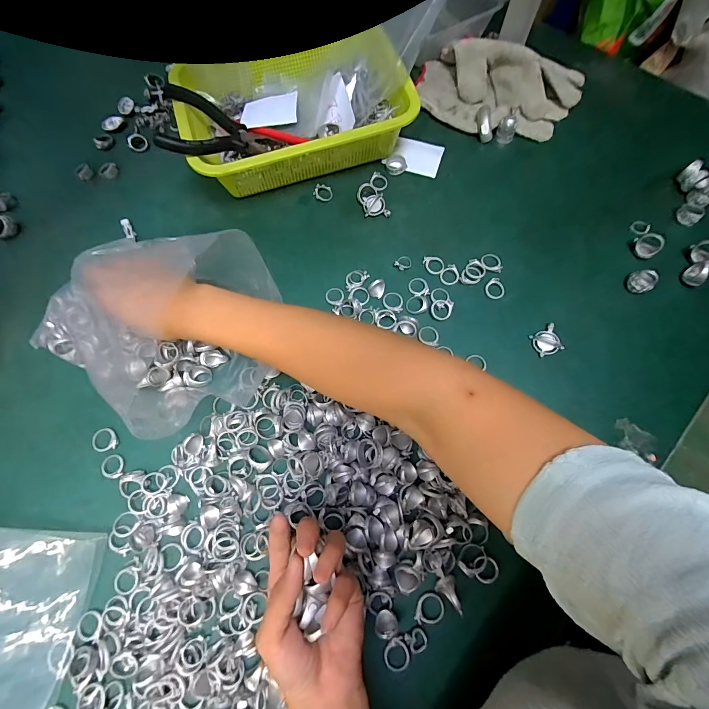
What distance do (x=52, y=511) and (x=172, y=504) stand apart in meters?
0.12

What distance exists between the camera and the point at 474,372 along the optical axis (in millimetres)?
227

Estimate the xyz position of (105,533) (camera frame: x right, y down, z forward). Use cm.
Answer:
(-23.1, 16.6, 33.1)

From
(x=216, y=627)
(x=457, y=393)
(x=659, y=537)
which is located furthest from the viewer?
(x=216, y=627)

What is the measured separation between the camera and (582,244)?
1.416 ft

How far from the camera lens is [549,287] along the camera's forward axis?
1.347ft

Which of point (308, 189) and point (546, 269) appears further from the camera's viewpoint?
point (308, 189)

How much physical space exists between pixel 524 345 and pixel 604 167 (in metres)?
0.29

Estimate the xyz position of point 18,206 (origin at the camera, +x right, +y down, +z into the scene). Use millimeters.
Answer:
(-433, -191, 459)

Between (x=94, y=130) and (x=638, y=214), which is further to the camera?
(x=94, y=130)

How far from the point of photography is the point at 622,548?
0.15 meters

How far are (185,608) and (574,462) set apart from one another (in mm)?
335

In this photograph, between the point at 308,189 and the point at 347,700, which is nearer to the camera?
the point at 347,700

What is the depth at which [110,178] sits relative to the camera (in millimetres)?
472

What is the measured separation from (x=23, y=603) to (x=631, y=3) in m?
1.92

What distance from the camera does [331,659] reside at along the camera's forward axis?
0.25 meters

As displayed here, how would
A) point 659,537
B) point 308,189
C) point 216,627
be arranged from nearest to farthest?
1. point 659,537
2. point 216,627
3. point 308,189

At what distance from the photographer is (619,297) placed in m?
0.41

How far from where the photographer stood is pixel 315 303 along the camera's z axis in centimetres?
40.6

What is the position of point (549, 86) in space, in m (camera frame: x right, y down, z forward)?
(0.266, -0.365, 0.486)

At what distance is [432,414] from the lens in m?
0.22

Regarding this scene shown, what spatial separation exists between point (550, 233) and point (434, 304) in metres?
0.18

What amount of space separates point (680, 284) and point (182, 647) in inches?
24.07
